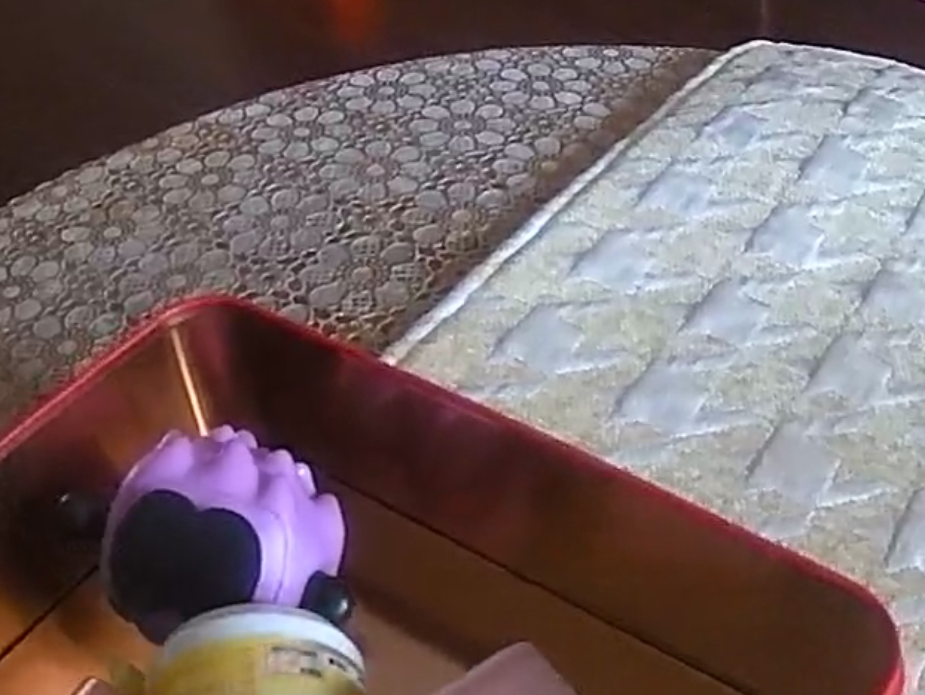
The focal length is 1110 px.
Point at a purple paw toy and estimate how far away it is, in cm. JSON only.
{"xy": [214, 520], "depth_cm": 21.6}
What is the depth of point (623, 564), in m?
0.232
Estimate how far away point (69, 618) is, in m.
0.262
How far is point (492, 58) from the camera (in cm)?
47.8
